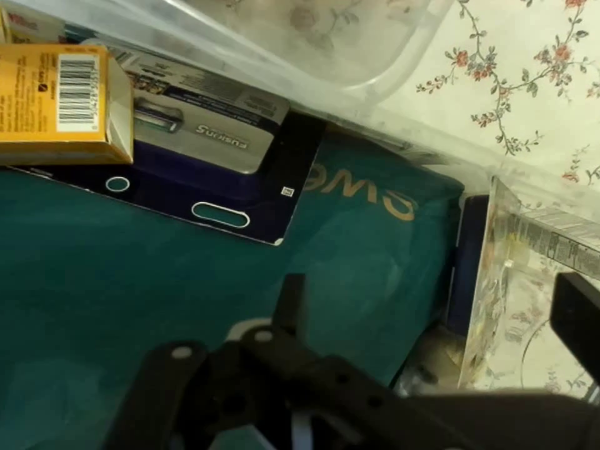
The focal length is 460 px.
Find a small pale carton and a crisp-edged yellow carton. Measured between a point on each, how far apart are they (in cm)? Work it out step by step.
Small pale carton: pixel (588, 244), depth ≈ 32.7 cm
Crisp-edged yellow carton: pixel (26, 107), depth ≈ 21.2 cm
Offset in the image plane ≈ 32.6 cm
Depth offset = 32.7 - 21.2 = 11.5 cm
Distance = √(offset in the image plane² + depth offset²) = √(32.6² + 11.5²) = 34.6 cm
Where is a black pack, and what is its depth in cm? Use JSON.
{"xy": [245, 193], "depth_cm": 26.9}
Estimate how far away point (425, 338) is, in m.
0.318
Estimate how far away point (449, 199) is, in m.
0.302
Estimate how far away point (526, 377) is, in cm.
63.5
